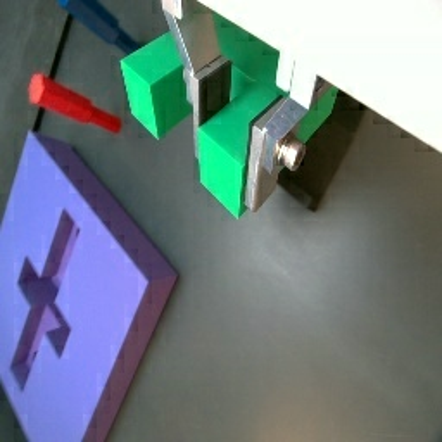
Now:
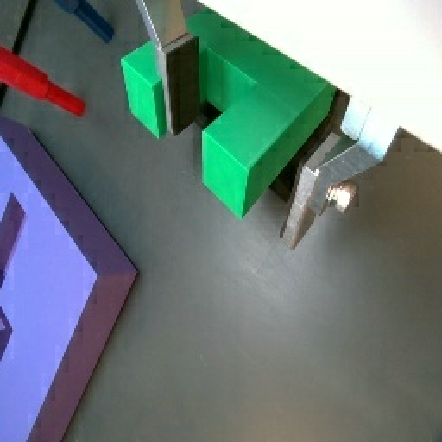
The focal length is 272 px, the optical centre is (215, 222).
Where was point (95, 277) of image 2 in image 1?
[147, 282]
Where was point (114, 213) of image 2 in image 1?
[153, 222]
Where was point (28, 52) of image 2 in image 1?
[64, 74]
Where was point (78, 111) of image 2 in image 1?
[115, 128]
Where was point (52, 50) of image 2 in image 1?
[88, 72]
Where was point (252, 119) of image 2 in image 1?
hidden
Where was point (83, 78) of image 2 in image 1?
[119, 97]
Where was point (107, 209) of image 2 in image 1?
[147, 219]
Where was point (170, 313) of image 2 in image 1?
[209, 311]
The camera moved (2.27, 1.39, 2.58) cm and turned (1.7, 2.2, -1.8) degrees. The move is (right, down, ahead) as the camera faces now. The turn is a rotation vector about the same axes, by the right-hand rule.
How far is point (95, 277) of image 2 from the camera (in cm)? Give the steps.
Match in image 1: (147, 282)
Lens distortion: small, but non-square pixels can throw off triangulation
Depth by eye ≈ 21.7 cm
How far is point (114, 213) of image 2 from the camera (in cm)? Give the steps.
Match in image 1: (153, 222)
Lens distortion: small
Corrected for the turn = (153, 222) rotated by (-1.7, -2.2, 1.8) degrees = (142, 228)
Parallax in x = 142 − 114 = 28 px
Pixels from centre = 142 − 215 = -73 px
Depth = (focal length × move right − pixels from centre × move ahead) ÷ parallax = (272 × 2.27 − (-73) × 2.58) ÷ 28 = (617.44 − (-188.34)) ÷ 28 = 805.78 ÷ 28 = 28.8 cm
